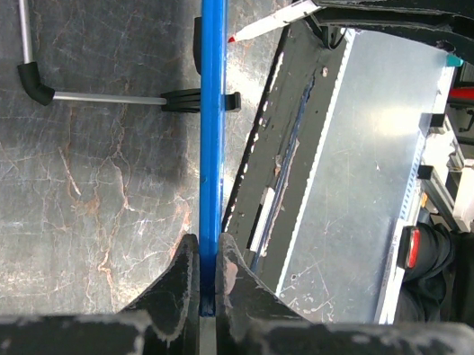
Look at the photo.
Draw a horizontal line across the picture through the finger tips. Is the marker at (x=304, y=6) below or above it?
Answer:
above
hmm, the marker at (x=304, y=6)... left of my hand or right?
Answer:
right
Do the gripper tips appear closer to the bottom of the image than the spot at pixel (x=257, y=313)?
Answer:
no
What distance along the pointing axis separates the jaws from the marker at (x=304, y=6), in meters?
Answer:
0.152 m
